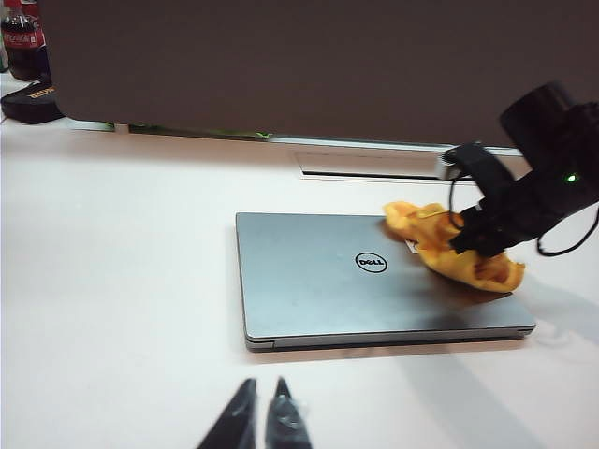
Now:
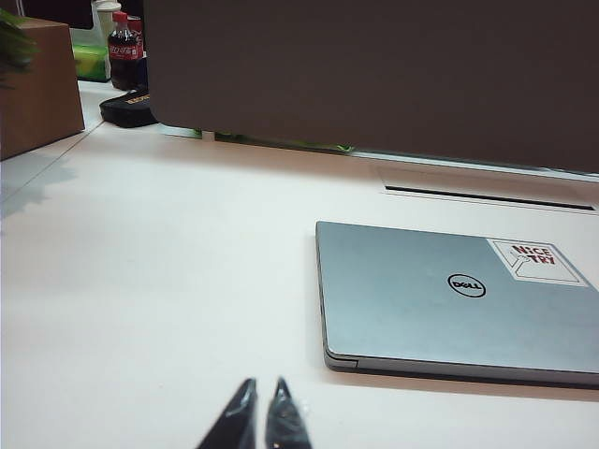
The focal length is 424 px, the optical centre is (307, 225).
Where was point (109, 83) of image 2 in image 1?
[8, 73]
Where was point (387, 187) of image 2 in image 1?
[304, 172]
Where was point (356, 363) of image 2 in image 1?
[272, 343]
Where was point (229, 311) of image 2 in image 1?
[154, 309]
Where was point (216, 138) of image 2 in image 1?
[131, 131]
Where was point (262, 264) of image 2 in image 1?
[184, 259]
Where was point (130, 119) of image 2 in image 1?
[35, 114]
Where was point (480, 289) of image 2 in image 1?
[382, 264]
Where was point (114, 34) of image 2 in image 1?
[7, 20]
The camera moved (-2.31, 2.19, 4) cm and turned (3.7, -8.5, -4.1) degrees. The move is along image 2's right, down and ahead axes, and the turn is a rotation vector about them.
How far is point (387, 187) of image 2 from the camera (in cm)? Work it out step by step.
In image 1: (304, 172)
Lens distortion: small
Corrected for the turn = (304, 172) rotated by (-3.7, 8.5, 4.1) degrees = (370, 201)
Parallax in x = 370 − 387 = -17 px
Pixels from centre = 370 − 307 = 63 px
Depth = (focal length × move right − pixels from centre × move ahead) / parallax = (424 × (-2.31) − 63 × 4) / (-17) = (-979.44 − 252) / (-17) = -1231.44 / (-17) = 72.4 cm
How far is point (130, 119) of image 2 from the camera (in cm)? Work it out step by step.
In image 1: (35, 114)
Lens distortion: small
Corrected for the turn = (35, 114) rotated by (-3.7, 8.5, 4.1) degrees = (126, 135)
Parallax in y = 135 − 119 = 16 px
Pixels from centre = 135 − 225 = -90 px
Depth = (focal length × move down − pixels from centre × move ahead) / parallax = (424 × 2.19 − (-90) × 4) / 16 = (928.56 − (-360)) / 16 = 1288.56 / 16 = 80.5 cm
